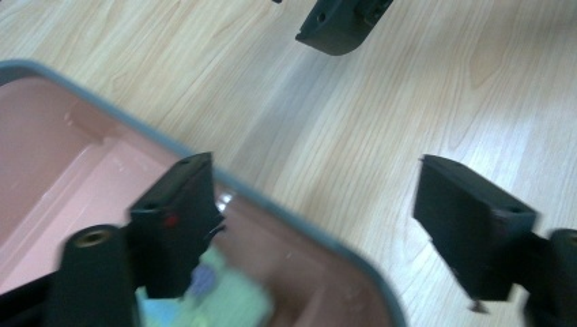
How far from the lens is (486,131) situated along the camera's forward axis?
22.3cm

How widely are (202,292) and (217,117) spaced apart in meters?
0.14

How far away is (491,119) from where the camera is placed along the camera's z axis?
0.739ft

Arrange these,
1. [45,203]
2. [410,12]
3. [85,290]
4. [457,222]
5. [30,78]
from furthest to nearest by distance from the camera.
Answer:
[410,12], [45,203], [30,78], [457,222], [85,290]

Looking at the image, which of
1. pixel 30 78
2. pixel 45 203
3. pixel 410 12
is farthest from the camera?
pixel 410 12

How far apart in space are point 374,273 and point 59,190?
24.7 centimetres

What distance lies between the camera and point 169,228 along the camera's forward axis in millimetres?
68

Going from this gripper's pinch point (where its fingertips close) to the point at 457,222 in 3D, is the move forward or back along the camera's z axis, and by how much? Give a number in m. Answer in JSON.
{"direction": "back", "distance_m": 0.035}

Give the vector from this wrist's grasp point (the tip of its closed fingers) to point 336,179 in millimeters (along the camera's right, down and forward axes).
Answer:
(26, 4, 107)

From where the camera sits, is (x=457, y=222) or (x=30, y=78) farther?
(x=30, y=78)

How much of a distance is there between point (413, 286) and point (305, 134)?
0.13m

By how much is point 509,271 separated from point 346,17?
8.5cm

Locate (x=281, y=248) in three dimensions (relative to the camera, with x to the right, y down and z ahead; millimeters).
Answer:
(-5, 58, 204)

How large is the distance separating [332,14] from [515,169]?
197 mm

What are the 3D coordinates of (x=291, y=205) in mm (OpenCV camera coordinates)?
(2, 30, 217)

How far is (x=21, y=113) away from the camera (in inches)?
7.59

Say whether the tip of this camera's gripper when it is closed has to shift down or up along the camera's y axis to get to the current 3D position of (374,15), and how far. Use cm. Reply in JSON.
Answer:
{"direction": "up", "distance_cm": 5.8}

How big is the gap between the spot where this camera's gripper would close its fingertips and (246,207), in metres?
0.11

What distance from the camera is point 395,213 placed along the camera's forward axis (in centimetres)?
20.8

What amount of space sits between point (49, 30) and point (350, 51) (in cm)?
33.9

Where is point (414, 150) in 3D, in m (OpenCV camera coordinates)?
(0.095, -0.010, 0.222)

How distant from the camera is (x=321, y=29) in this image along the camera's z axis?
96 millimetres

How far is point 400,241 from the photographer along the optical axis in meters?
0.20

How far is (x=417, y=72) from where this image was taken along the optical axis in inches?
9.61

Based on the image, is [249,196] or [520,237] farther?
[249,196]

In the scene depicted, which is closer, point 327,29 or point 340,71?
point 327,29

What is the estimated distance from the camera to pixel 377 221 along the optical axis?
8.18 inches
